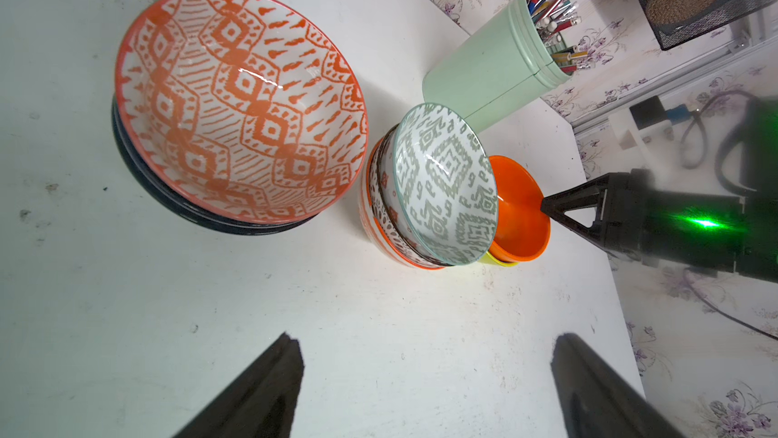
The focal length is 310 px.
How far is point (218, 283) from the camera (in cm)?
19.0
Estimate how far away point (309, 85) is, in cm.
20.8
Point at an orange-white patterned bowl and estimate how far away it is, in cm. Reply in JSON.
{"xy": [243, 106], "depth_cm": 19.3}
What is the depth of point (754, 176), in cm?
20.7
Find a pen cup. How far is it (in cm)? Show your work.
Location: (500, 70)
Edge pixels: (469, 37), (512, 112)
Size in pixels = √((512 − 469)² + (112 − 37)²) = 86 px
Physical size ≈ 9.5 cm
Depth = focal length × physical size / size in pixels = 310 × 9.5 / 86 = 34.2 cm
